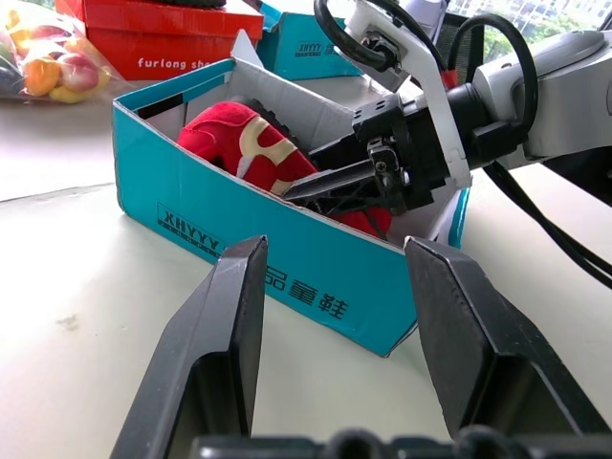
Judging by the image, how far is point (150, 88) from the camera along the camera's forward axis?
0.217 m

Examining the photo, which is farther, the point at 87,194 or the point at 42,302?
the point at 87,194

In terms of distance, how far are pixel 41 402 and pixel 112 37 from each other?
1.002 feet

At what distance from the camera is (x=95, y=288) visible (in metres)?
0.206

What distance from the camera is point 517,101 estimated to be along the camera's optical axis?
0.183m

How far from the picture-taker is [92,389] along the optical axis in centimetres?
17.0

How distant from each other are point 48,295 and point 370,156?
0.186 meters

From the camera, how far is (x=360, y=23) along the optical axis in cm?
16.6

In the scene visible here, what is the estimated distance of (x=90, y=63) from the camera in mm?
297

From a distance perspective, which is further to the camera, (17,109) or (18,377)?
(17,109)

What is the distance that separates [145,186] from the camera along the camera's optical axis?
223 mm

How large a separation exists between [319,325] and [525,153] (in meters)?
0.150

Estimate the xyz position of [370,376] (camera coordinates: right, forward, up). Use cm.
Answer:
(3.8, 21.1, -8.3)

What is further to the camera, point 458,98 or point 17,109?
point 17,109

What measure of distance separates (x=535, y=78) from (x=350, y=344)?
169 mm

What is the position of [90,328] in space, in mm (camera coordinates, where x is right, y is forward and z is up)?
(-109, 190, -51)

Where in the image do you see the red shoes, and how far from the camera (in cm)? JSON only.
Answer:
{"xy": [250, 148], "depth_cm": 21.9}

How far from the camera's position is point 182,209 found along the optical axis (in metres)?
0.220
